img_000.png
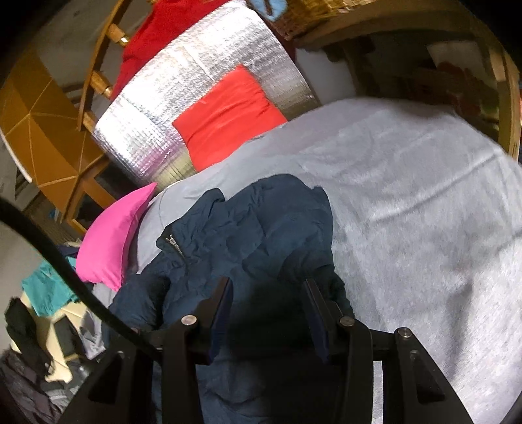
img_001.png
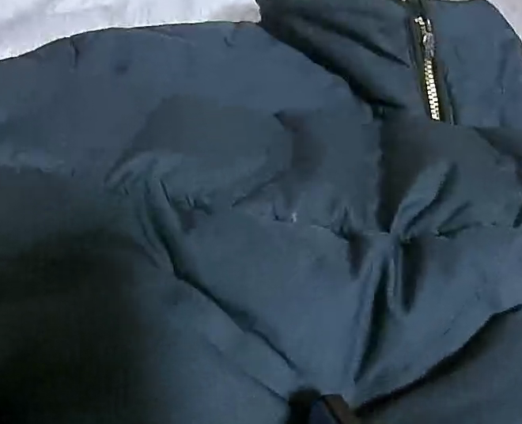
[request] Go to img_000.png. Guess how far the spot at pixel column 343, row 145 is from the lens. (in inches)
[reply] 13.3in
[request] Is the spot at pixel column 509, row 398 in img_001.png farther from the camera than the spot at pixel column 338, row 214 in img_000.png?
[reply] no
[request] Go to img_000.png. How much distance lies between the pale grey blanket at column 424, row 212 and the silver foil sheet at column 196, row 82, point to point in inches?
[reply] 36.6in
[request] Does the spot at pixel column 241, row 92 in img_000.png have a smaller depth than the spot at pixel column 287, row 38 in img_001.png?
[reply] no
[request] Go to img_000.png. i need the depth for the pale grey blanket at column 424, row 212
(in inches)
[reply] 7.1in
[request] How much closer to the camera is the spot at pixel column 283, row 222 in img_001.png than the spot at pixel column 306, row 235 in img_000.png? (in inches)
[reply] 2.0in
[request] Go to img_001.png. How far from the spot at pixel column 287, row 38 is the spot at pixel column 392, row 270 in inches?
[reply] 6.6in
